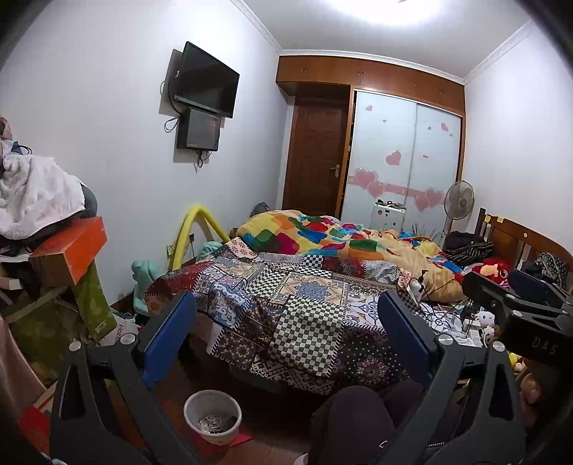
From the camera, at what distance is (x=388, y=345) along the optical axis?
547mm

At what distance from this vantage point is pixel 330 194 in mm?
3248

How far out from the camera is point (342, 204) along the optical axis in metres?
2.642

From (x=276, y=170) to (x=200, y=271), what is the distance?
2.699m

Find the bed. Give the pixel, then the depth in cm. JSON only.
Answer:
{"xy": [287, 293], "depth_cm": 74.8}

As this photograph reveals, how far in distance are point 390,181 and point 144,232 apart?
2.542m

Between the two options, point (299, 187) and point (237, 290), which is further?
point (299, 187)

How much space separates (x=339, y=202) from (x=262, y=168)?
1.064 meters

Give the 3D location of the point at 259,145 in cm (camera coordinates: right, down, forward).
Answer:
(-33.4, -102.1, 249.6)

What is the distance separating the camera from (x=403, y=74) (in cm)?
195.1

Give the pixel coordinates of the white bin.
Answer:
(212,415)

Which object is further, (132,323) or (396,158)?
(396,158)

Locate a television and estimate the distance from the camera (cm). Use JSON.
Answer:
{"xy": [206, 81], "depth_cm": 122.0}

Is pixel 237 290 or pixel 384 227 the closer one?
pixel 237 290

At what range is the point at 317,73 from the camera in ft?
7.460

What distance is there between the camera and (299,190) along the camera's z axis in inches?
133.46

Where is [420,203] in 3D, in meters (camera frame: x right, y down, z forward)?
(1.640, -0.337, 2.346)

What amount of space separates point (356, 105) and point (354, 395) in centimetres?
278.8

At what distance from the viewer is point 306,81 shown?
234.6 cm

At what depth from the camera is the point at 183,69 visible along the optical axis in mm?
985
